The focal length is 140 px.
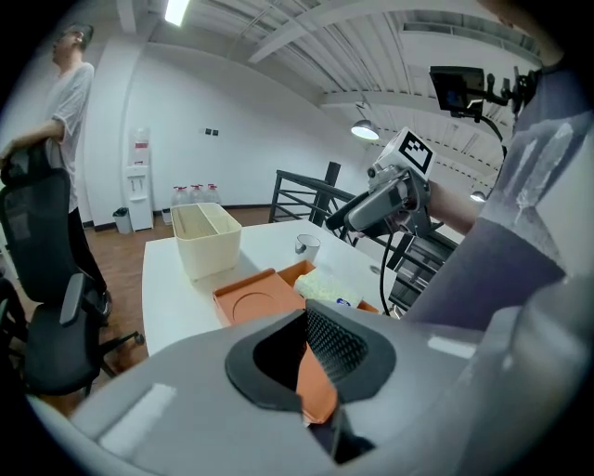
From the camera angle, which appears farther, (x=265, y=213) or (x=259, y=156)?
(x=265, y=213)

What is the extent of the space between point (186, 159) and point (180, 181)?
1.149 feet

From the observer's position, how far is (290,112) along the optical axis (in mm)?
2272

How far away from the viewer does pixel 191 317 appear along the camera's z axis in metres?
0.222

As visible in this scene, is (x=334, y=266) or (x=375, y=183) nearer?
(x=375, y=183)

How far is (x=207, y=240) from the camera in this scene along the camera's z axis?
26.7 centimetres

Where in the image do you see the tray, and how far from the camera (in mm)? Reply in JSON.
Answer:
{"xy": [252, 304], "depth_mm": 227}

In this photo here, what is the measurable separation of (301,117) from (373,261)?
127.81 inches

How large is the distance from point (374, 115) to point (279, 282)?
13.461ft

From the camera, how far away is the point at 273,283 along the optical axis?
28.3 cm

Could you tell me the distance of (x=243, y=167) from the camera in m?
2.269

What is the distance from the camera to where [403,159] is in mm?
152

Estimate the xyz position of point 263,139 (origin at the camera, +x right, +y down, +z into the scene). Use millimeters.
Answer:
(-664, -1787, 2244)

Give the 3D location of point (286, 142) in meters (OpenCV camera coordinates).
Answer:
(-0.261, -1.921, 2.543)

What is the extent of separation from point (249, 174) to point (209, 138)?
91.4cm

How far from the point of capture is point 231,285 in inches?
9.27

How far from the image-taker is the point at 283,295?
0.869 ft

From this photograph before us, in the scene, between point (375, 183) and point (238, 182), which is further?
point (238, 182)
